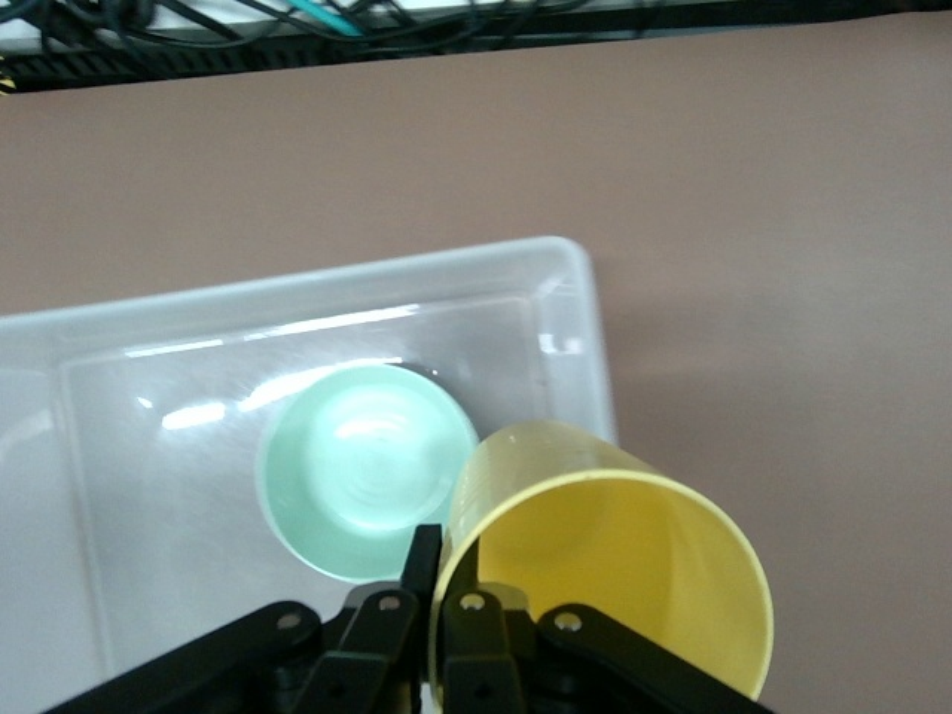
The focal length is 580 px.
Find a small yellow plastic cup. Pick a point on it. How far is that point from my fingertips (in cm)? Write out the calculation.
Where the fingertips would meet: at (444, 581), depth: about 16.4 cm
Small yellow plastic cup: at (573, 519), depth: about 20.3 cm
Ahead = object depth - fingertip depth = 20.3 - 16.4 = 3.9 cm
Right of the fingertips: about 4.3 cm
Down from the fingertips: about -0.7 cm
Total distance = sqrt(ahead^2 + right^2 + down^2) = sqrt(3.9^2 + 4.3^2 + (-0.7)^2) = 5.8 cm
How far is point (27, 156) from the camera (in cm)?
34.7
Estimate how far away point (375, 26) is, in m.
0.368
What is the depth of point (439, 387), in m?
0.356
